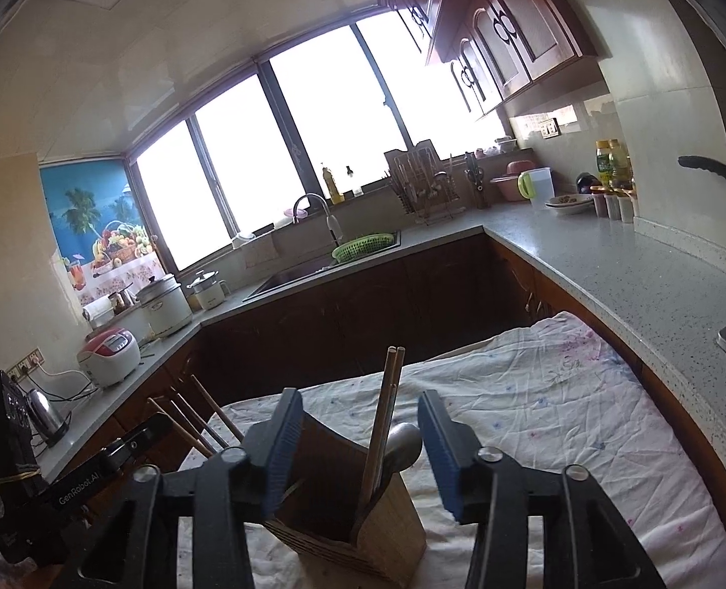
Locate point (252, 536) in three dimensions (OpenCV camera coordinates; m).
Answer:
(-0.141, 0.306, 0.287)

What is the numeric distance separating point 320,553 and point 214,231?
2.23m

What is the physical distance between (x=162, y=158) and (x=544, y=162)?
2.59 meters

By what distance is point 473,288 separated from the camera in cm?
121.7

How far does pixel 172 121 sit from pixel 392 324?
2.16 m

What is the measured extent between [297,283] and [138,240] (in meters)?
1.56

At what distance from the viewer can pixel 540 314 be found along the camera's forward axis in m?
0.73

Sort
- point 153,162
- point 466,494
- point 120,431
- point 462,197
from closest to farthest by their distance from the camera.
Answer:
point 466,494 < point 120,431 < point 462,197 < point 153,162

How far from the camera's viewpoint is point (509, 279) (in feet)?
3.22

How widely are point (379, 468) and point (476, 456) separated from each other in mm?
122

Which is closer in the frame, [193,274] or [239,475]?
[239,475]

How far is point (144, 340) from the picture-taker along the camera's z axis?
152.8 cm

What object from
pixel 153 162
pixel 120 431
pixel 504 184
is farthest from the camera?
pixel 153 162

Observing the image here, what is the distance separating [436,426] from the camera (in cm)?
9.2

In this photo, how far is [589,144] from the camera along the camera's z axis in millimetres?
877

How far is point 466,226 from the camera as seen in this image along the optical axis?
3.922 ft

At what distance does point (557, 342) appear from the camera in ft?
1.40

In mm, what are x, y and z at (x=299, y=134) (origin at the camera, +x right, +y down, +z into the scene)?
(-393, -1030, 1764)

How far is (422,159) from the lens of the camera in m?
1.41

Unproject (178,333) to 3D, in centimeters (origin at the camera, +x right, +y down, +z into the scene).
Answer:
(-97.6, 19.1, 142.8)

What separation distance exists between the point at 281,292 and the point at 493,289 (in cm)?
90.8

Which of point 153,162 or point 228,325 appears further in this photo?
point 153,162
